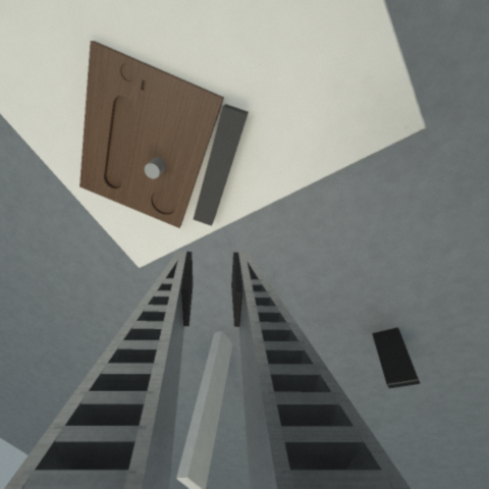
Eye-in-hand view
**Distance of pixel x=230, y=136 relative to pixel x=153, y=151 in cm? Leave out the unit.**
12.0

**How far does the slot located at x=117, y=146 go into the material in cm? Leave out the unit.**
0.9

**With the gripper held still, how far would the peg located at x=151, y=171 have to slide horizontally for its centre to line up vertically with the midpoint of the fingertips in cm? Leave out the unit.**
17.4

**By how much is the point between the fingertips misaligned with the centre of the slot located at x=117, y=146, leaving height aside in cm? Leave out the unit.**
22.2

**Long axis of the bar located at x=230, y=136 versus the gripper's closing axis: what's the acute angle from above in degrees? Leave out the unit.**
75

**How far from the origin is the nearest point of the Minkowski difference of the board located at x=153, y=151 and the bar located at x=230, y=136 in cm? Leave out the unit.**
0.5

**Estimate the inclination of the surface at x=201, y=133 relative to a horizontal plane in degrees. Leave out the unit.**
0

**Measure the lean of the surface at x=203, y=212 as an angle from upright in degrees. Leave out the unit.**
90

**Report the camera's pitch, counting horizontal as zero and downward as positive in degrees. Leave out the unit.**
56

